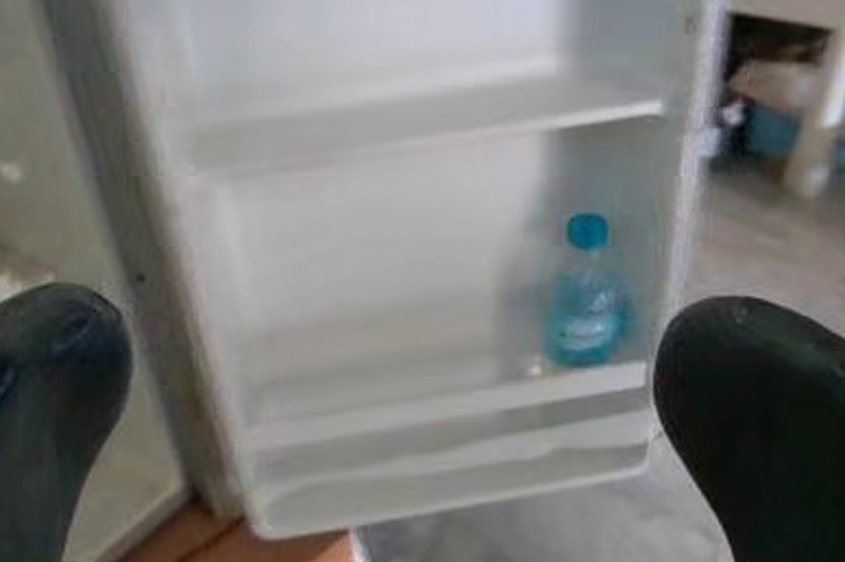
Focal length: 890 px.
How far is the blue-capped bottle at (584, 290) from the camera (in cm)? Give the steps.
Real size: about 5.6 cm
Edges: (552, 290), (626, 290)
Size in pixels = 626 - 552 = 74 px
Depth = focal length * real size / size in pixels = 890 * 5.6 / 74 = 67.4 cm
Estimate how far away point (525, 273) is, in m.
0.716
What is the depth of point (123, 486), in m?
0.880
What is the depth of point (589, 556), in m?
1.029
